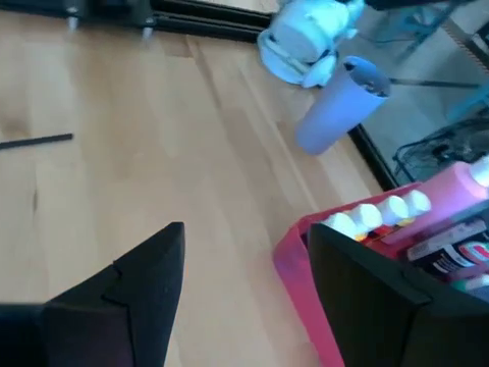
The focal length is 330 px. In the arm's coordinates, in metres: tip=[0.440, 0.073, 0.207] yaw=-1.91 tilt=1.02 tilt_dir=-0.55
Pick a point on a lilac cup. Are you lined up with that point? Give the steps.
Lilac cup: at (338, 97)
Where the gripper would land if it went straight down: (144, 347)
Offset right in the picture ≈ 0.192 m
Offset up in the picture ≈ 0.286 m
Picture right, in the arm's axes = (cos(yaw), sin(yaw)) = (cos(-1.91), sin(-1.91)) = (-0.333, -0.943)
Picture up, in the arm's axes = (-sin(yaw), cos(yaw)) = (0.943, -0.333)
Move = offset right * picture right + offset up * picture up = 0.192 * (-0.333, -0.943) + 0.286 * (0.943, -0.333) = (0.206, -0.276) m
Goal = tip + move = (0.440, 0.073) + (0.206, -0.276) = (0.646, -0.203) m
Distance to move = sqrt(0.206^2 + (-0.276)^2) = 0.344 m
Lined up (within 0.02 m)? 0.344 >= 0.02, so no
